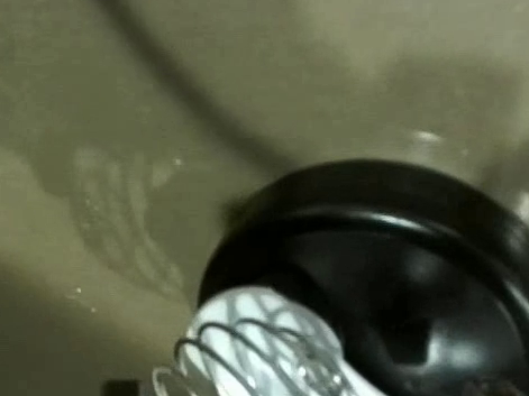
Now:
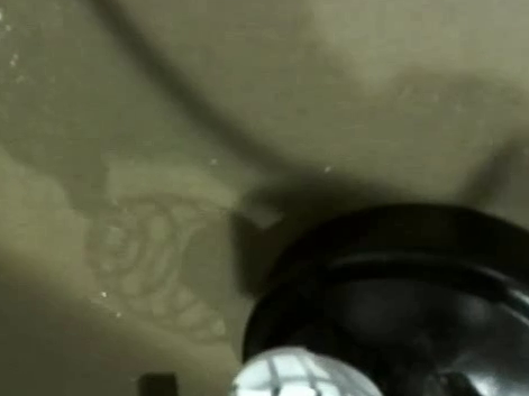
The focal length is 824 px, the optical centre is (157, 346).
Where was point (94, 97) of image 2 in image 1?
[66, 100]
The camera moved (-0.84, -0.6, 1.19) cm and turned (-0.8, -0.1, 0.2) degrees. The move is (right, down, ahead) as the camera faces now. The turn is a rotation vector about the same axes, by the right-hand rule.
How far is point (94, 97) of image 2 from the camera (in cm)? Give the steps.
Match in image 1: (66, 100)
Lens distortion: small
With the camera's turn undone = (66, 100) rotated by (0.8, 0.1, -0.2) degrees = (66, 88)
Parallax in x = 66 - 94 = -28 px
Pixels from centre = 66 - 157 = -91 px
Depth = (focal length * move right - pixels from centre * move ahead) / parallax = (824 * (-0.84) - (-91) * 1.19) / (-28) = (-692.16 - (-108.29)) / (-28) = -583.87 / (-28) = 20.9 cm
